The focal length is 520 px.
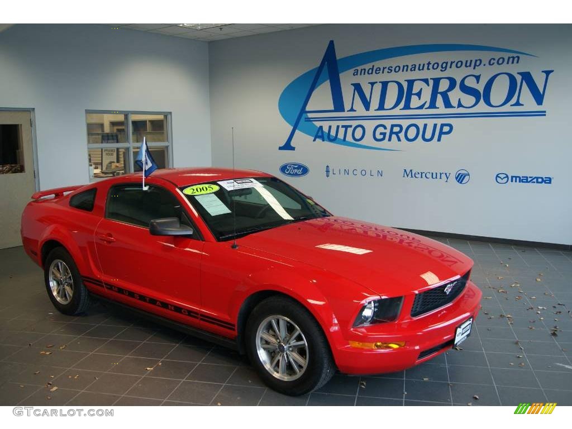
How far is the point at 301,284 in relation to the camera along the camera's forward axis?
3.27 metres

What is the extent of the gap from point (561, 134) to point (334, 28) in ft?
13.7

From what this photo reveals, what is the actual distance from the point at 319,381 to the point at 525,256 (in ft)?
17.2

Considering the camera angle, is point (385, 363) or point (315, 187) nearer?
point (385, 363)

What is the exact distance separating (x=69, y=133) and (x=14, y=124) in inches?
35.8

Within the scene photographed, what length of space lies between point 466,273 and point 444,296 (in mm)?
390

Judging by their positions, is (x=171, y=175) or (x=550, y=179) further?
(x=550, y=179)

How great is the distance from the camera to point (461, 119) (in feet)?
27.2

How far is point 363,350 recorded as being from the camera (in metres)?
3.11

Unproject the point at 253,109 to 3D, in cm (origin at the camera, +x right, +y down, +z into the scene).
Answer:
(-65, -213, 1058)

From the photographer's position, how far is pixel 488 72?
7949 mm

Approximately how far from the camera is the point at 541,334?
4.59 metres

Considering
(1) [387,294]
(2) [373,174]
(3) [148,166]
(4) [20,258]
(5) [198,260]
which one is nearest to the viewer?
(1) [387,294]

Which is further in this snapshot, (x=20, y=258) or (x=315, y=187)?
(x=315, y=187)

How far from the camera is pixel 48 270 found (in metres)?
5.11

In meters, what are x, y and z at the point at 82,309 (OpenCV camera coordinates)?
(-1.91, 0.89, 4.93)

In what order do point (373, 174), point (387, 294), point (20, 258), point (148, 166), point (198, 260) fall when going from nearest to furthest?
point (387, 294) → point (198, 260) → point (148, 166) → point (20, 258) → point (373, 174)

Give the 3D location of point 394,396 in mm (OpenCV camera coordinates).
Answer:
(726, 1221, 3516)

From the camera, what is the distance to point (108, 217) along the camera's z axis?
4566mm

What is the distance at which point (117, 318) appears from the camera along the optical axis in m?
5.01

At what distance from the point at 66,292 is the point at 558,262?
20.2ft

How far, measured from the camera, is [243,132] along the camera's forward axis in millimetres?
10820

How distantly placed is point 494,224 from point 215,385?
19.7 feet
